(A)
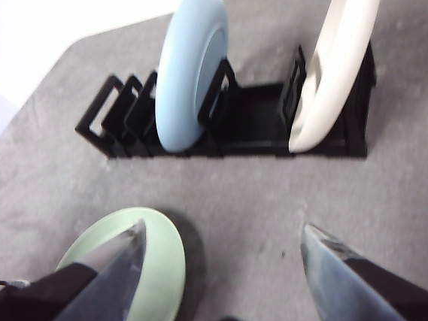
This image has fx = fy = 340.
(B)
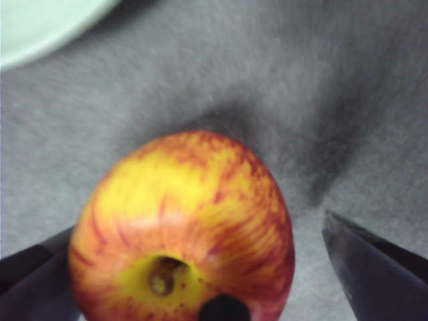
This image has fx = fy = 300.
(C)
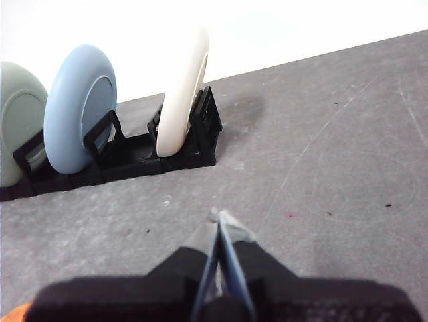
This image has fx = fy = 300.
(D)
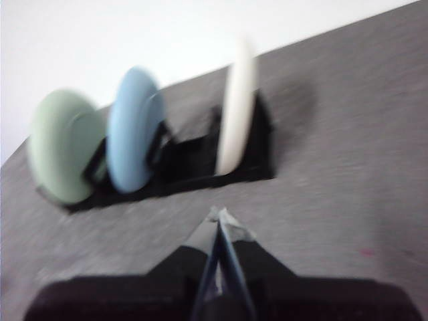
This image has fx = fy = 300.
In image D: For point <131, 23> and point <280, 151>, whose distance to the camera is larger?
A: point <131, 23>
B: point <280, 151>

A

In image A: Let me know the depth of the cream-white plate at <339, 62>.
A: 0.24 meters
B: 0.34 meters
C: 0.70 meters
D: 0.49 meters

A

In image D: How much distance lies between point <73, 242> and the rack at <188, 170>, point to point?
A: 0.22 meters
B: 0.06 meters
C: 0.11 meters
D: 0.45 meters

A

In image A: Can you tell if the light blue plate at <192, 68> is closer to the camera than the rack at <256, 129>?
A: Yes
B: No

A

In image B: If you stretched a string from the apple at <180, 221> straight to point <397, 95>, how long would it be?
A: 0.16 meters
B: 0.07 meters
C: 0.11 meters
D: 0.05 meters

C

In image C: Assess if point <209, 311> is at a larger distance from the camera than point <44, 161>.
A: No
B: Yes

A

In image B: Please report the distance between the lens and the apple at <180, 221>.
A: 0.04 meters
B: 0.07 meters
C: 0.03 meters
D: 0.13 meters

B

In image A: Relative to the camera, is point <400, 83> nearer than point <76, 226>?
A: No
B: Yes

B

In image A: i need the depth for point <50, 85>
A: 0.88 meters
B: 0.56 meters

A

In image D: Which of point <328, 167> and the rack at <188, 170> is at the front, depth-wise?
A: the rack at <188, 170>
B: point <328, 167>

B

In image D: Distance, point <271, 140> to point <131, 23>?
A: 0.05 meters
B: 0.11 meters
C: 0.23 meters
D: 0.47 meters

D

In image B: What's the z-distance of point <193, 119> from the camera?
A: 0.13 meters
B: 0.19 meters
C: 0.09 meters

A

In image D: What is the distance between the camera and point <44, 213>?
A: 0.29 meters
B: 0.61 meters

B

